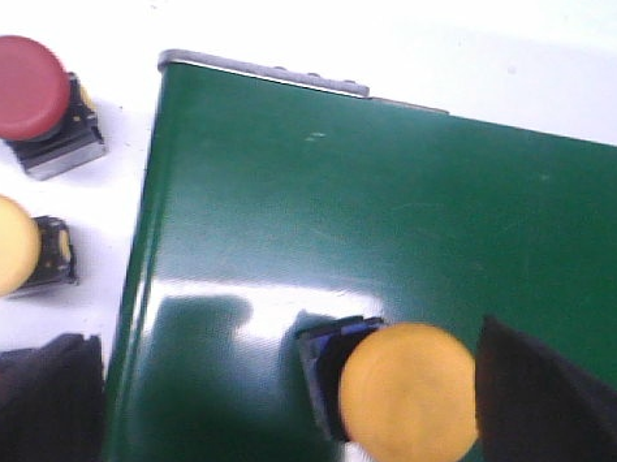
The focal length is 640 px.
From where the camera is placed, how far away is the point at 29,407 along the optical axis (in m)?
0.083

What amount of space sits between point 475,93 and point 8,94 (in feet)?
0.723

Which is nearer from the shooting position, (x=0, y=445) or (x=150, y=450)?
(x=0, y=445)

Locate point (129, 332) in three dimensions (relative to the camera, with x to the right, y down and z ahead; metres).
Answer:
(-0.064, 0.036, 0.226)

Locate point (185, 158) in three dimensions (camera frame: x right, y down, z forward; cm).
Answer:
(-4.6, -2.7, 23.5)

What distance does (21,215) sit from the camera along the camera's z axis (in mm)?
220

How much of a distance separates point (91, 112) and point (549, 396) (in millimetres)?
223

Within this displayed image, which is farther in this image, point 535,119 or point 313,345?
point 535,119

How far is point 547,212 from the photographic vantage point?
0.832 feet

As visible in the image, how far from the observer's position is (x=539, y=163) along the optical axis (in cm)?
25.5

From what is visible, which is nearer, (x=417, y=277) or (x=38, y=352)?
(x=38, y=352)

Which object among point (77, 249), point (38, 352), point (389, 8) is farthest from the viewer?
point (389, 8)

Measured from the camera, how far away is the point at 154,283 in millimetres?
229

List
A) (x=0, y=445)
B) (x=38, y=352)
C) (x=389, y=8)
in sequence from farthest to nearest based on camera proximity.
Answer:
(x=389, y=8) → (x=38, y=352) → (x=0, y=445)

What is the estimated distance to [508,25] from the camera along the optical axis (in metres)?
0.337

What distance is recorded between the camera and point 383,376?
183mm

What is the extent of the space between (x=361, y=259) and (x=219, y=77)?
87 mm

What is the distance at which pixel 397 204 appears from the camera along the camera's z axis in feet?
0.805

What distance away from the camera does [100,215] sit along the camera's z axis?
29.6cm

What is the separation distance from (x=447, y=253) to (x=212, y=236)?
0.089 meters

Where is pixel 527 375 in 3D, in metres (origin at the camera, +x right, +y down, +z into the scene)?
(0.033, 0.022, 0.098)

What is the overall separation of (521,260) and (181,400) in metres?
0.138

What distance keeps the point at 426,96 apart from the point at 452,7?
5.1cm
